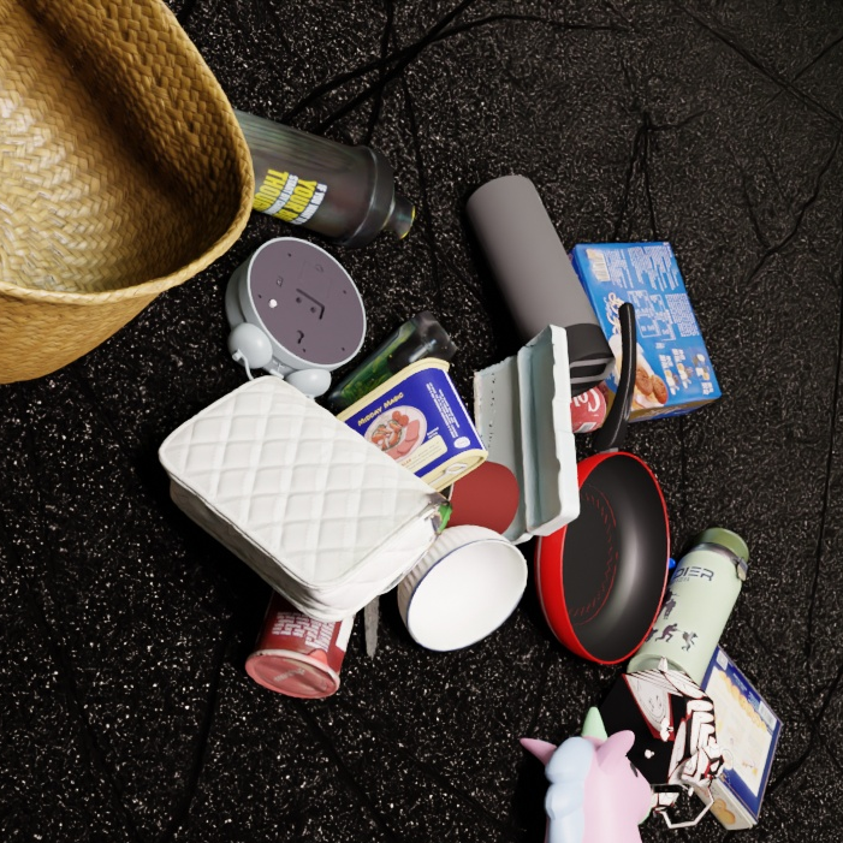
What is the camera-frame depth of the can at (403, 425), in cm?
95.3
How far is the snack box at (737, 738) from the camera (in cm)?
120.5
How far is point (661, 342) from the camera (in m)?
1.270
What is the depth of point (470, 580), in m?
0.936
